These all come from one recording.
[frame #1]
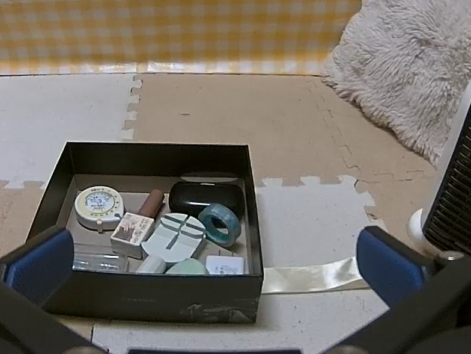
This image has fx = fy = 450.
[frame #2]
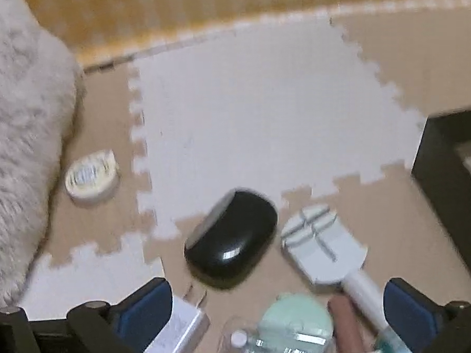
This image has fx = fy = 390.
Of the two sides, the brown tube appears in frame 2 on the right.
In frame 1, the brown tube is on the left.
